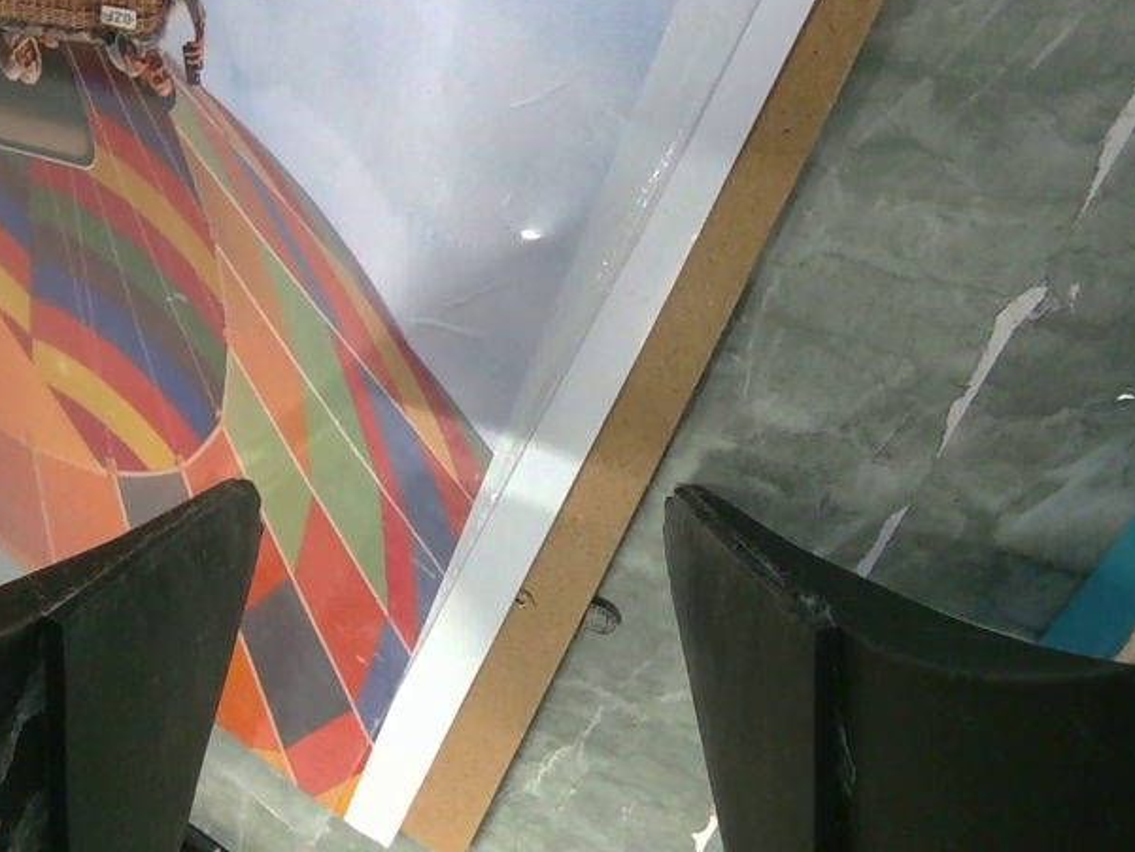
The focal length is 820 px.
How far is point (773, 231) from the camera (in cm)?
12.3
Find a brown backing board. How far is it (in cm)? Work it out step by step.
Position in the image: (671, 365)
Edge pixels: (630, 378), (686, 406)
Size in the image = sqrt((686 - 630)^2 + (406 - 378)^2) = 63 px
Real size ≈ 1.1 cm
Depth = focal length * real size / size in the image = 820 * 1.1 / 63 = 14.3 cm
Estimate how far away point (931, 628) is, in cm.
8.0
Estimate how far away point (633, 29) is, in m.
0.12
